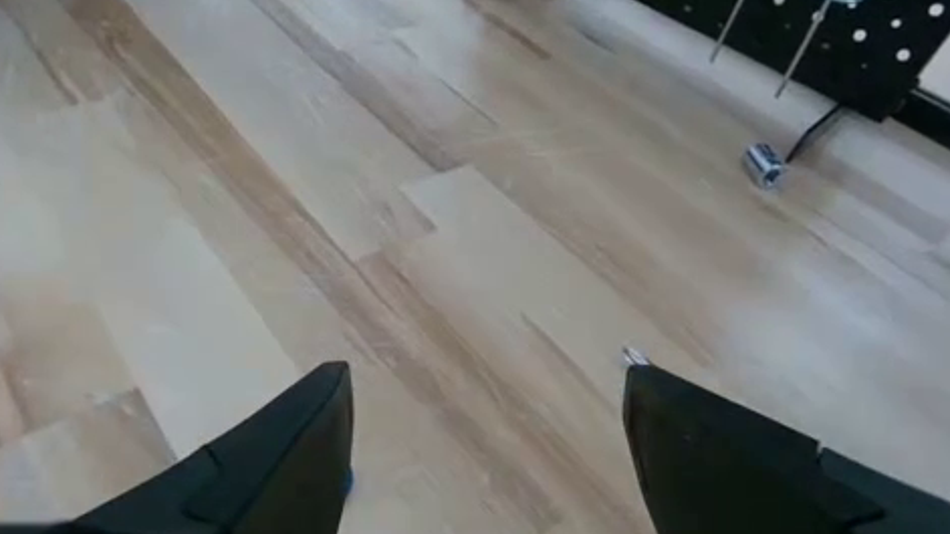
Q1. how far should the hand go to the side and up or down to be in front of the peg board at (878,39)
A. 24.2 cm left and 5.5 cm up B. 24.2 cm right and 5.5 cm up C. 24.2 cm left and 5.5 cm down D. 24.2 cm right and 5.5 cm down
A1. B. 24.2 cm right and 5.5 cm up

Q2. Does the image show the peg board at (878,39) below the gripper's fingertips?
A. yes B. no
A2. B. no

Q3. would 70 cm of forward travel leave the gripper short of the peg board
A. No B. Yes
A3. A. No

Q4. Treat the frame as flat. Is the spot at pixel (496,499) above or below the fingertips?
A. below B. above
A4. A. below

